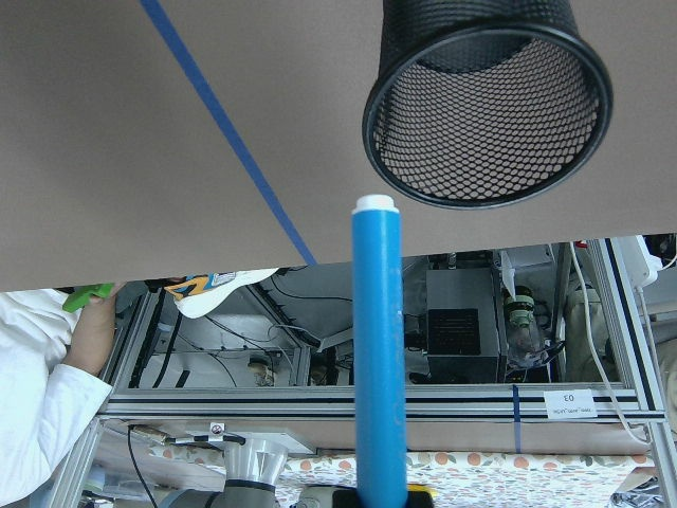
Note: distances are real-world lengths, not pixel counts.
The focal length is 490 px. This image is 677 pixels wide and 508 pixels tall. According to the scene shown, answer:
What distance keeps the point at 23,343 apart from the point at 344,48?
1088 millimetres

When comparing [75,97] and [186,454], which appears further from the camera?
[186,454]

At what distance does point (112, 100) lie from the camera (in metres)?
0.320

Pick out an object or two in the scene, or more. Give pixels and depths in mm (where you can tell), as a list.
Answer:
- tabletop (158, 127): 336 mm
- black mesh cup (487, 100)
- blue pen (377, 349): 129 mm

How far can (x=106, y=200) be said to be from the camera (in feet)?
1.341

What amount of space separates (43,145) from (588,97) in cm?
35.9

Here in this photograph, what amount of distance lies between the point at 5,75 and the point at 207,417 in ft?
3.105

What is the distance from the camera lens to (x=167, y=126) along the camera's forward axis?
13.18 inches

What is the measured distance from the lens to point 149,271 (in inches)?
19.57

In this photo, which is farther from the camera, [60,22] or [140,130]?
[140,130]

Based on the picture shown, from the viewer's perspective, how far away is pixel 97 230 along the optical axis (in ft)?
1.459

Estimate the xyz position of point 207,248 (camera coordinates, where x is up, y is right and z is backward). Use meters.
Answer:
(0.004, -0.122, -0.454)

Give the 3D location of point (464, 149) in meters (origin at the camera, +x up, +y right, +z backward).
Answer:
(0.050, 0.061, -0.236)

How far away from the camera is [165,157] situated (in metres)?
0.360

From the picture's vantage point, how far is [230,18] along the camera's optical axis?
0.870ft

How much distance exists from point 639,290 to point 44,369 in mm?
1322

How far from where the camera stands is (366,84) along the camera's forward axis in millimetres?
292

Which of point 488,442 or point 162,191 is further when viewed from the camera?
point 488,442
